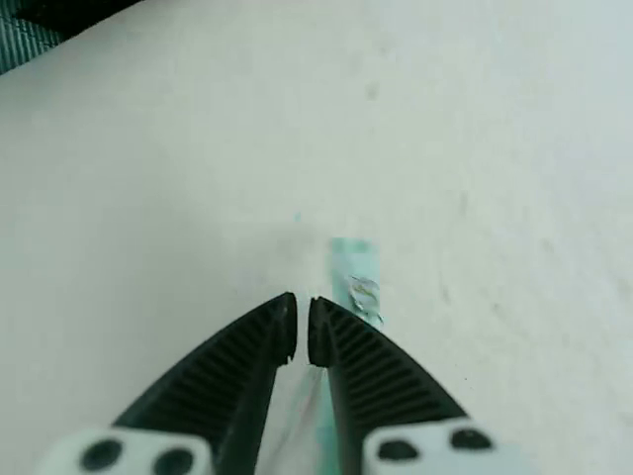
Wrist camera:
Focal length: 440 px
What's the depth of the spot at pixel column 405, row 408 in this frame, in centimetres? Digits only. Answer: 8.7
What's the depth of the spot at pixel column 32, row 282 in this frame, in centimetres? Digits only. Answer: 38.7
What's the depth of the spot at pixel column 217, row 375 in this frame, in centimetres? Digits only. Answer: 9.8
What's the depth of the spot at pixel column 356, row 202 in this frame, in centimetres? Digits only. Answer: 31.5
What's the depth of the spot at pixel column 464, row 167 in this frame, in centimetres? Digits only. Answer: 30.0
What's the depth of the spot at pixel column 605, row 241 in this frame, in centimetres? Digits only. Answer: 27.2
